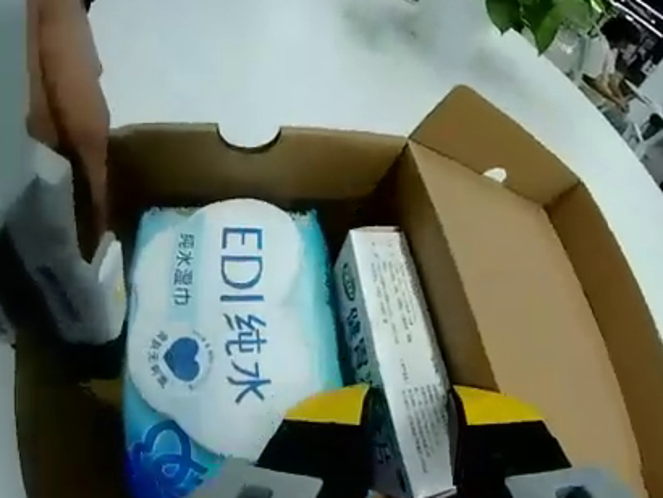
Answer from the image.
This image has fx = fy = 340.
<question>Could you estimate how far the slim white carton @ x=388, y=353 is from the camera (cm)?</question>
<answer>Around 11.4 cm</answer>
<question>How much distance lies between the open cardboard shoe box @ x=505, y=280 and the slim white carton @ x=388, y=353, point to point (cm)?</question>
<answer>Around 6.3 cm</answer>
<question>What's the camera depth reading for the open cardboard shoe box @ x=505, y=280 (cm)?</question>
<answer>Around 13.3 cm</answer>
<question>80 cm — is the white table @ x=230, y=37 closer than that to the camera?</question>
<answer>Yes</answer>
